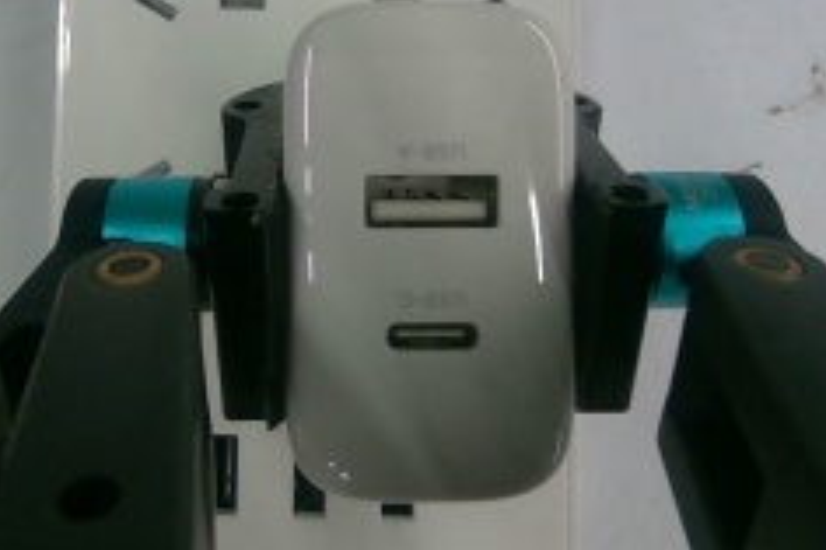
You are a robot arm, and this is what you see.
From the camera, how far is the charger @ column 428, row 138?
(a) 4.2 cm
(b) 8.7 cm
b
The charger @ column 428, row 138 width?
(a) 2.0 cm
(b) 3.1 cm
b
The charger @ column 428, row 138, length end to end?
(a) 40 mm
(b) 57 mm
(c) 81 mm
b
